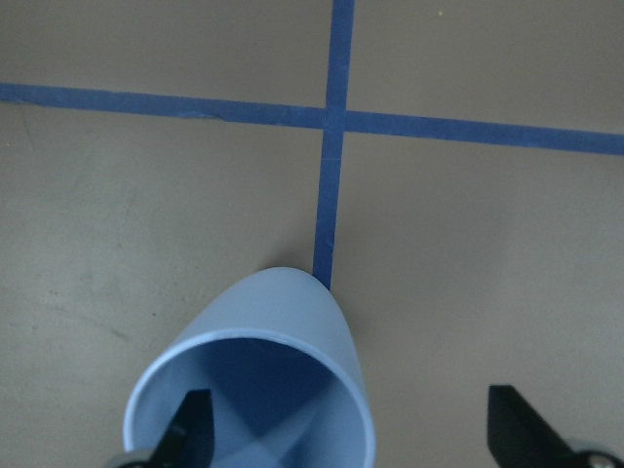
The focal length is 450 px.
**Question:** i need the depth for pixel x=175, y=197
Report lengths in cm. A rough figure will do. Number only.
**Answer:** 23

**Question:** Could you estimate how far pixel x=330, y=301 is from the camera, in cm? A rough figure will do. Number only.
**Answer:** 21

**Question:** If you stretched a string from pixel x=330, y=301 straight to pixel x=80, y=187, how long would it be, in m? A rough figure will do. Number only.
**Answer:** 0.14

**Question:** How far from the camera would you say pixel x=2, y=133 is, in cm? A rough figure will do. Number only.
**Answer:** 23

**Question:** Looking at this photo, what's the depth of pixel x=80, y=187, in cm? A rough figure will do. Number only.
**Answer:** 23

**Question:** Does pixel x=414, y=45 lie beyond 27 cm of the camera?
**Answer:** no

